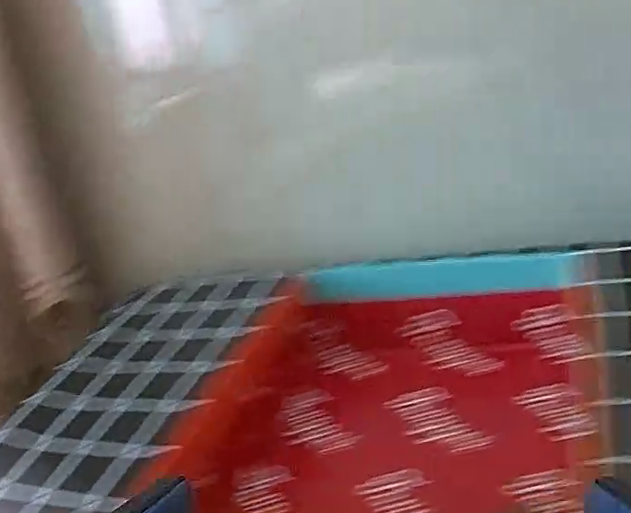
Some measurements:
Between the spot at (x=433, y=344) and the spot at (x=414, y=451), the lens is nearest to the spot at (x=414, y=451).
The camera is separated from the spot at (x=160, y=57) by 60 cm.
The distance between the camera and the spot at (x=344, y=455) comes out to 33 cm.
The scene depth at the spot at (x=619, y=468) is 28 cm.
